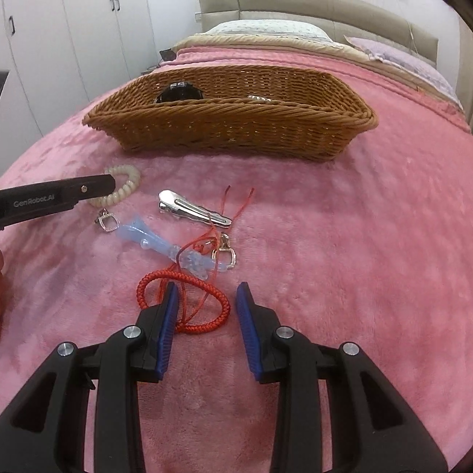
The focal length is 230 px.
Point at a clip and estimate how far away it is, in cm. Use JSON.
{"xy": [172, 202], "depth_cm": 15.9}
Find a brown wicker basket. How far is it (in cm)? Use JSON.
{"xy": [313, 115], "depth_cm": 13.3}
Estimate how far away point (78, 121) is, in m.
0.369
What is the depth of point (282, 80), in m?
0.247
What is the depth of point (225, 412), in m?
0.080
